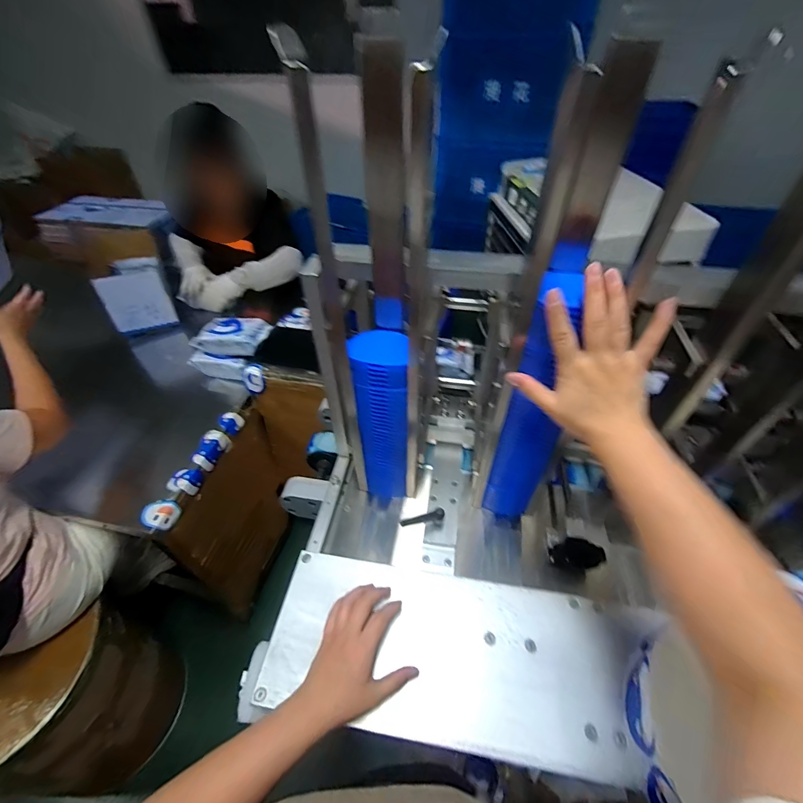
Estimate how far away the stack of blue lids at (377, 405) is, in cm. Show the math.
Endpoints: (378, 329), (378, 499)
Real size ≈ 25.7 cm
Apparent size = 499 − 329 = 170 px
Focal length ≈ 380 px
Depth = focal length × real size / apparent size = 380 × 25.7 / 170 = 57.4 cm
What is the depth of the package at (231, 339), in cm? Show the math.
Endpoints: (189, 344), (273, 327)
Real size ≈ 25.5 cm
Apparent size = √((273 − 189)² + (344 − 327)²) = 86 px
Depth = focal length × real size / apparent size = 380 × 25.5 / 86 = 112.7 cm
